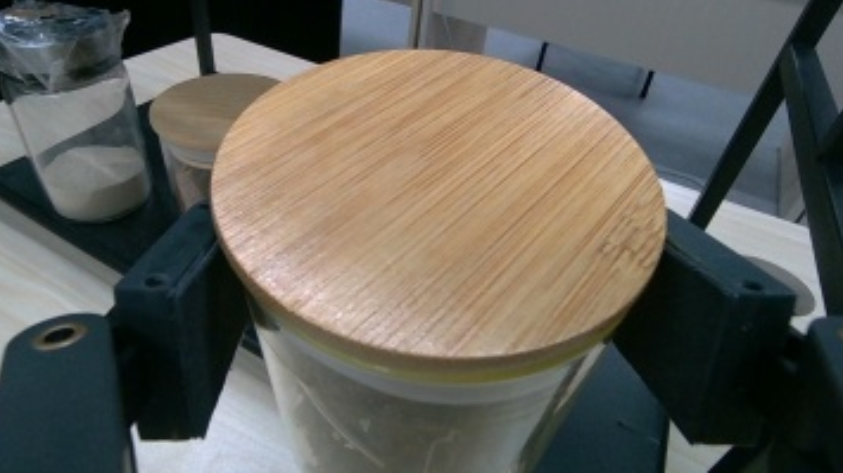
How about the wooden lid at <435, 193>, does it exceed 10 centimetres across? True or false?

False

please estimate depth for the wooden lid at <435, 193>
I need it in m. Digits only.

0.071

